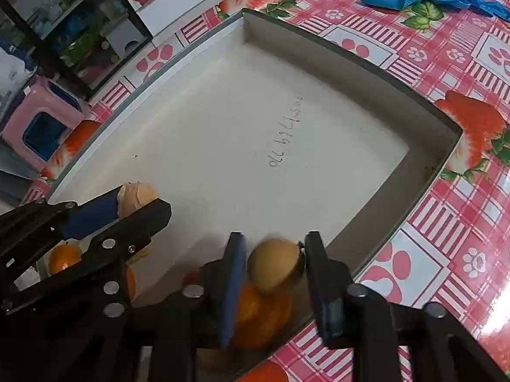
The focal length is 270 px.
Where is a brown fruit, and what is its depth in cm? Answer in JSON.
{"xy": [275, 264], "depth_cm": 10.0}
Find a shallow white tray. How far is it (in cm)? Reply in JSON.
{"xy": [266, 131], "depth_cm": 18.8}
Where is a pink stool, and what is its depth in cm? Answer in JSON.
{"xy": [47, 113], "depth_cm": 76.2}
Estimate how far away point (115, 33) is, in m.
1.059
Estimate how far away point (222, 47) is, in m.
0.225
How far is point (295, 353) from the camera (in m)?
0.129
